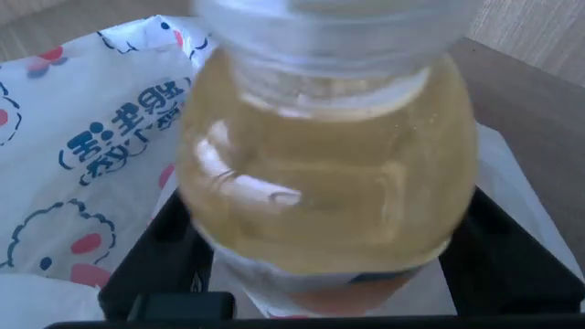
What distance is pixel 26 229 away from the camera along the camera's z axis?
0.190 m

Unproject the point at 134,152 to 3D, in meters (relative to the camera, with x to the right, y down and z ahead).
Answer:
(-0.121, -0.008, 0.227)

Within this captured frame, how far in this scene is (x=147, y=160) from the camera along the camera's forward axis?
224 mm

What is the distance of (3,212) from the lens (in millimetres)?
187

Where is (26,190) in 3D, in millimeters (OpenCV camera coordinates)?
(-174, 18, 192)

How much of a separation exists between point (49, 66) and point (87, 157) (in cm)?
6.5

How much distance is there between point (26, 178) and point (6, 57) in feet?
0.755

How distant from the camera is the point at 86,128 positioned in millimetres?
214

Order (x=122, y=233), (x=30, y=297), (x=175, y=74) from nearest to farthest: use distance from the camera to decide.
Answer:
(x=30, y=297) → (x=122, y=233) → (x=175, y=74)

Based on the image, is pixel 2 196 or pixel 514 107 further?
pixel 514 107

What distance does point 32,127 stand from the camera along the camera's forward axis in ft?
0.583

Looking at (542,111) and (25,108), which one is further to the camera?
(542,111)

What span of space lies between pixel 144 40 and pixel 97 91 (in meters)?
0.050

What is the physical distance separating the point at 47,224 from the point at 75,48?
4.64 inches

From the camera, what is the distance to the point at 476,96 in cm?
26.0

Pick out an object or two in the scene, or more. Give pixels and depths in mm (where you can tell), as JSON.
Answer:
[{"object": "bag", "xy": [91, 128], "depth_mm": 218}, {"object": "bottle", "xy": [330, 174]}]

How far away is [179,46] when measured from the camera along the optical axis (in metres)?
0.210

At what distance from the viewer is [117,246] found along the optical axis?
181 mm
